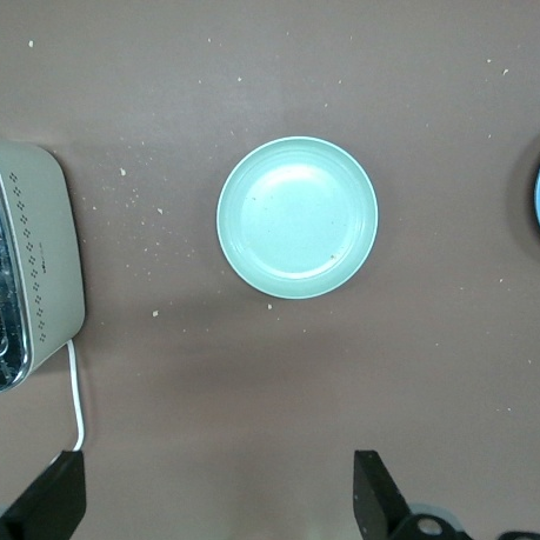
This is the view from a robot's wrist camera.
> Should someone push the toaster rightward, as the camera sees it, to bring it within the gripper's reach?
yes
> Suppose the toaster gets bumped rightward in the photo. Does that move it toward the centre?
yes
